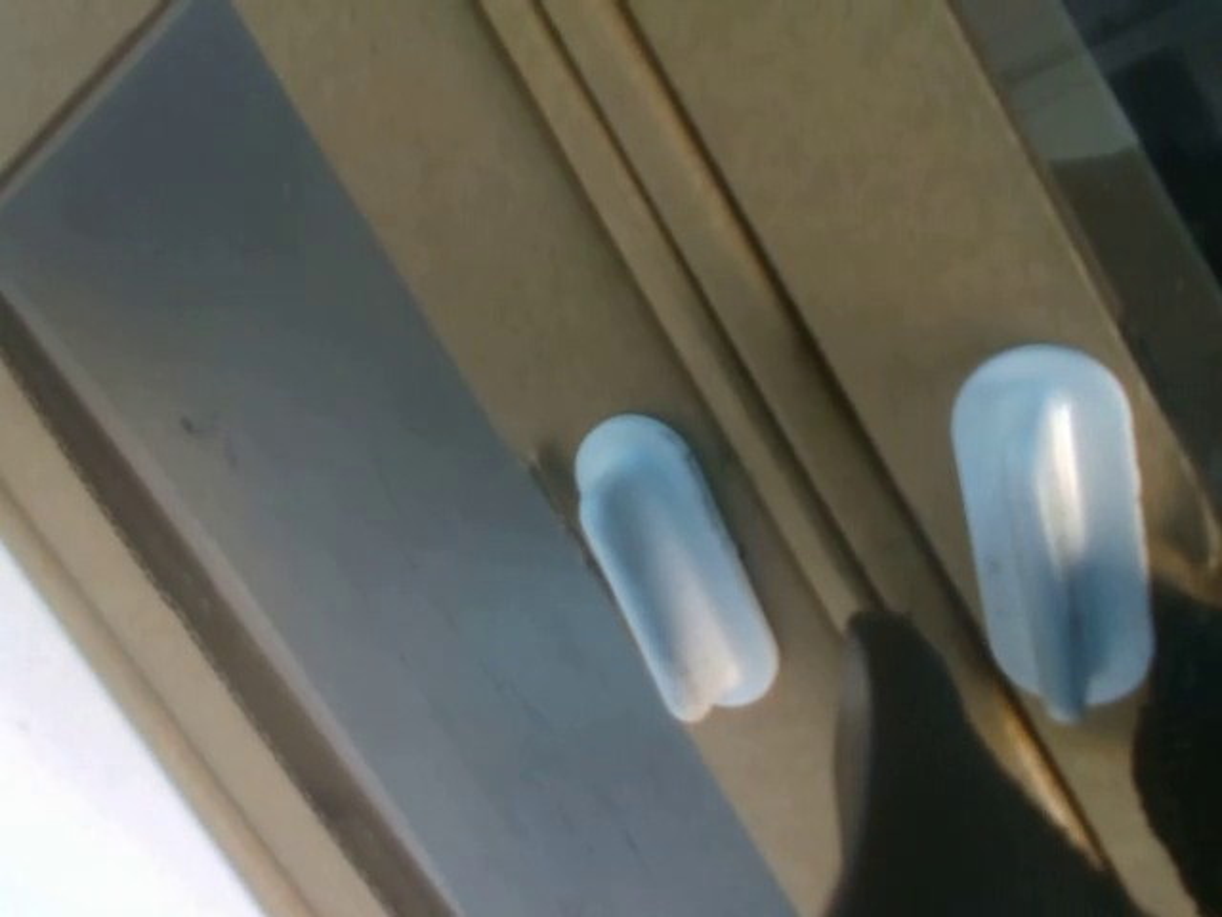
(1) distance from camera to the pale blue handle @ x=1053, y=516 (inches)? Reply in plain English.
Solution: Relative to the camera, the pale blue handle @ x=1053, y=516 sits at a depth of 4.2 in.
